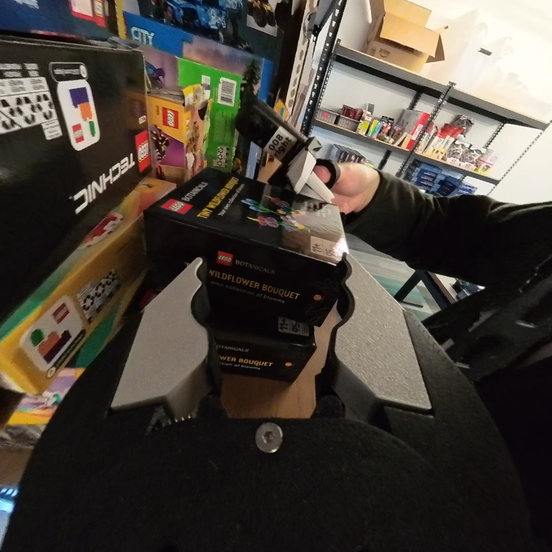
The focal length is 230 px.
nearer of the wooden shelf at x=268, y=397 and the top black box at x=262, y=227:
the top black box
Distance (pixel x=435, y=155, the big black box at x=65, y=143):
147 in
depth at pixel x=334, y=373:
3 in
depth of the big black box at x=65, y=143:
5 in
camera depth of pixel x=435, y=155:
113 in
pixel x=397, y=85 distance to camera:
110 in
